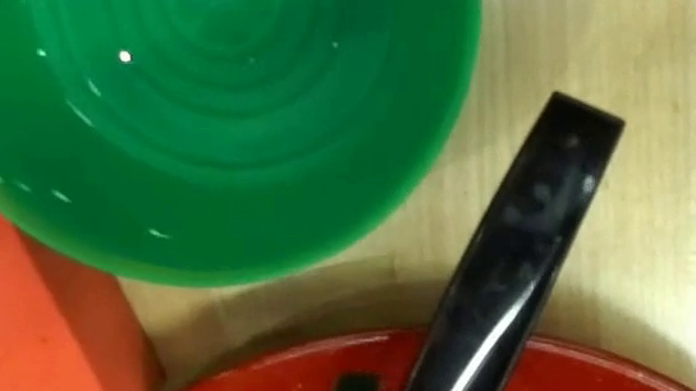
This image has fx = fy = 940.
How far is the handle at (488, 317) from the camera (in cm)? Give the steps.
Physical span ≈ 2.0 cm
Edge pixels: (443, 296), (529, 336)
Span in the image = √((529 - 443)² + (336 - 296)²) = 95 px
Depth = focal length × physical span / span in the image = 940 × 2.0 / 95 = 19.8 cm
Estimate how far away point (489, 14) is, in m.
0.24
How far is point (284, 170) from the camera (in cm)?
24.0
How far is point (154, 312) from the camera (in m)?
0.27
